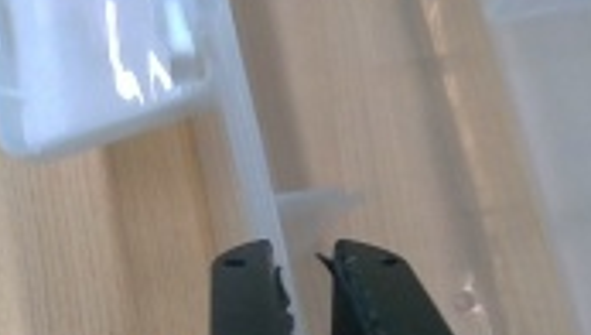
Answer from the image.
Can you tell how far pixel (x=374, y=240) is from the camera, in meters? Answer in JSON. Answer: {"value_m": 0.230}
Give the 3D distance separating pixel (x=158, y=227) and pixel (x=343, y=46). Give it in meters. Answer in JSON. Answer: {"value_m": 0.084}
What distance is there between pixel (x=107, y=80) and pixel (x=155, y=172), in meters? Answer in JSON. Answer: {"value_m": 0.075}
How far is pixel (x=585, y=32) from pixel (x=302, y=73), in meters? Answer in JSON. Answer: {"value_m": 0.099}
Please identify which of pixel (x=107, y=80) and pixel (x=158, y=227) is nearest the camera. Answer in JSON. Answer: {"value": "pixel (x=107, y=80)"}
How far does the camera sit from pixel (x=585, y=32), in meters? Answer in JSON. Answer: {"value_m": 0.263}
